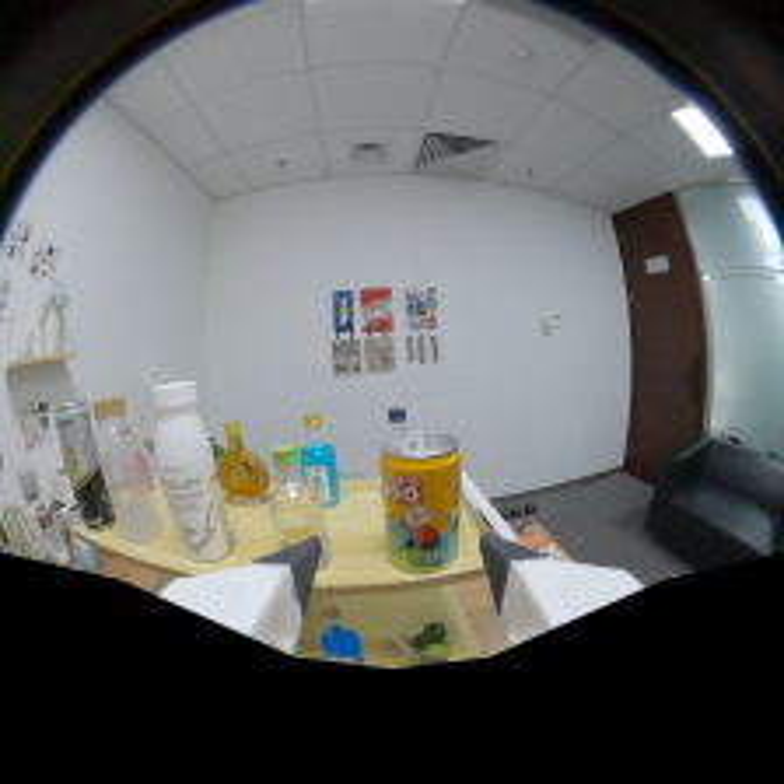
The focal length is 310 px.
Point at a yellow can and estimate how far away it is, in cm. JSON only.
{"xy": [421, 502], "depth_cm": 18.2}
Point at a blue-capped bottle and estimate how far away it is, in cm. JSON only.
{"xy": [316, 470], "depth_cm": 29.2}
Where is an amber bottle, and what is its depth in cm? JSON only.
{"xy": [243, 467], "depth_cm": 29.9}
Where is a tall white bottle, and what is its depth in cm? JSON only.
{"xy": [183, 470], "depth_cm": 18.1}
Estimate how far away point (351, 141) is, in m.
1.389
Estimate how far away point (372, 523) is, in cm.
27.0
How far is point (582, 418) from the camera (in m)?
2.215
